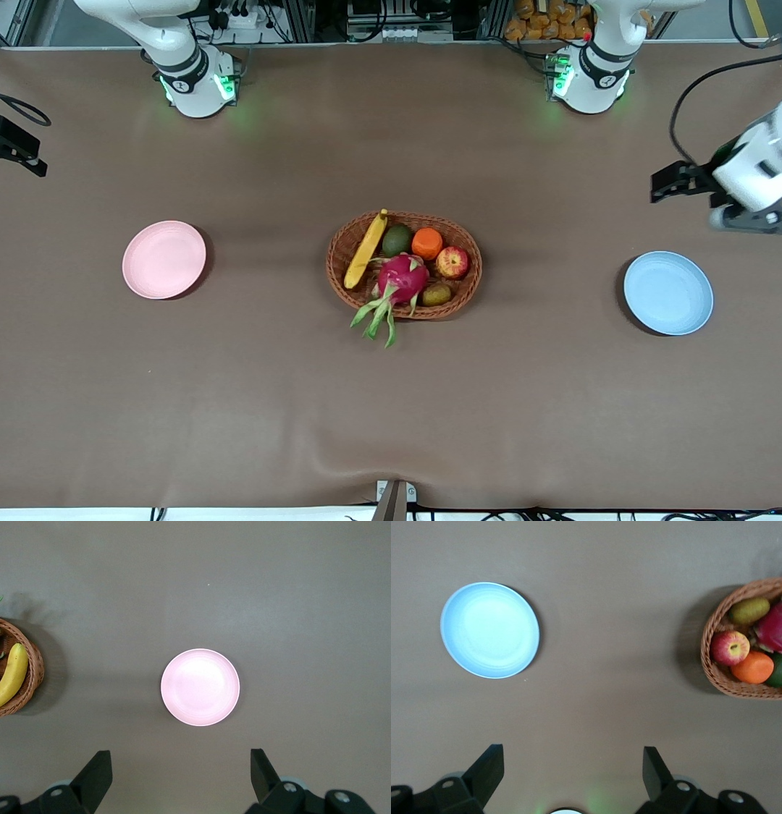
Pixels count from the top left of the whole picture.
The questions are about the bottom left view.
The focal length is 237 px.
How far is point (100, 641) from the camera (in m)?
0.610
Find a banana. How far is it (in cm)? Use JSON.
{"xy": [12, 673], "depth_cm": 56.9}
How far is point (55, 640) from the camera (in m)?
0.614
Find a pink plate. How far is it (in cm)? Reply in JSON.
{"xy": [200, 686], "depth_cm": 60.4}
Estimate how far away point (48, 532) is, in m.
0.586
